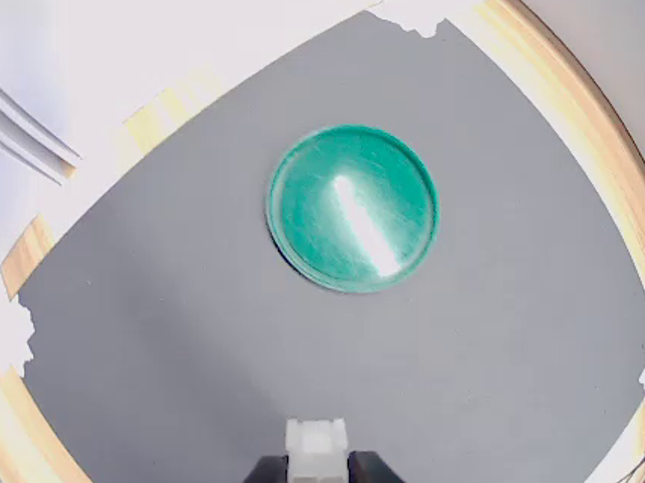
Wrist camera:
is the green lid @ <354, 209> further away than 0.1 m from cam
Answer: Yes.
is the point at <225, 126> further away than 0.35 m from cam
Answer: No.
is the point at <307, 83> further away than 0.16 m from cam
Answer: Yes.
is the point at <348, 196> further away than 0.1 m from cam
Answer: Yes.
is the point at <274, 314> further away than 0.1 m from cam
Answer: Yes.
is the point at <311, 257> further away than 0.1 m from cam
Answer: Yes.
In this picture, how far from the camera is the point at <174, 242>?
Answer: 0.214 m.
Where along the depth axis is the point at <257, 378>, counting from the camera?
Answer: 0.203 m.
